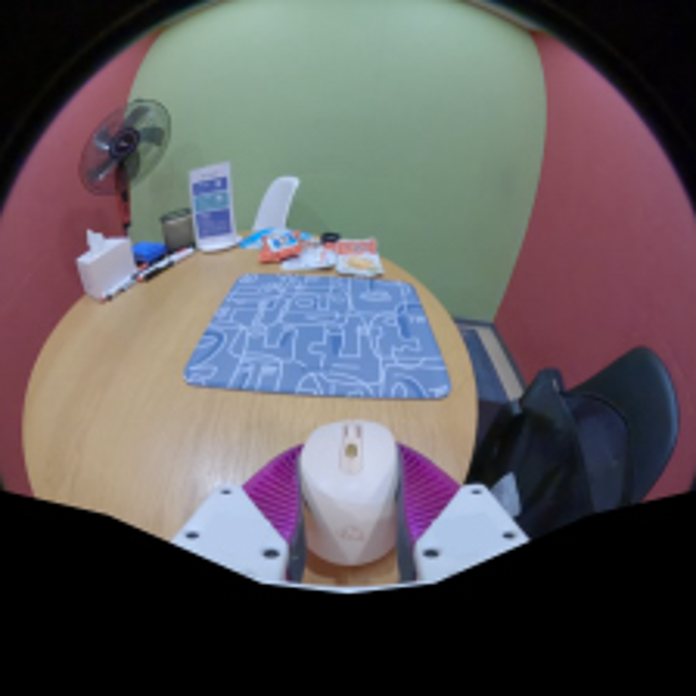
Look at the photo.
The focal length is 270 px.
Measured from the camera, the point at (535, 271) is 1.18 m away.
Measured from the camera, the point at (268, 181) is 1.10 m away.
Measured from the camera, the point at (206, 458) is 0.20 m away.
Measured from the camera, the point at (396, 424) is 0.25 m away.
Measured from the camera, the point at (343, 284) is 0.44 m away.
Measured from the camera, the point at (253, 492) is 0.10 m away.
